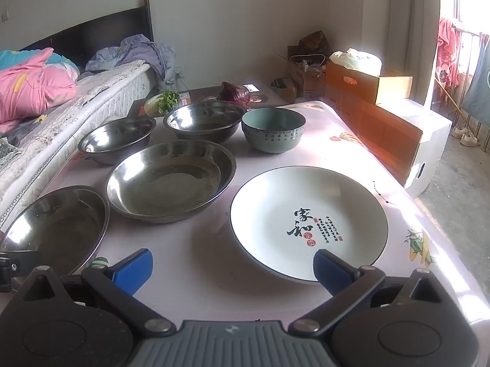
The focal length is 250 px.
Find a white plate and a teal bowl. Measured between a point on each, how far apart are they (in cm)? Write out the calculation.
White plate: at (282, 212), depth ≈ 31.5 cm
Teal bowl: at (272, 121), depth ≈ 47.9 cm
Offset across the image ≈ 16.7 cm
Depth offset = 47.9 - 31.5 = 16.4 cm
Distance = sqrt(offset across the image^2 + depth offset^2) = sqrt(16.7^2 + 16.4^2) = 23.4 cm
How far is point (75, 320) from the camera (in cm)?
5.1
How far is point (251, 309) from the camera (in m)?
0.226
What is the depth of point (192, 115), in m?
0.543
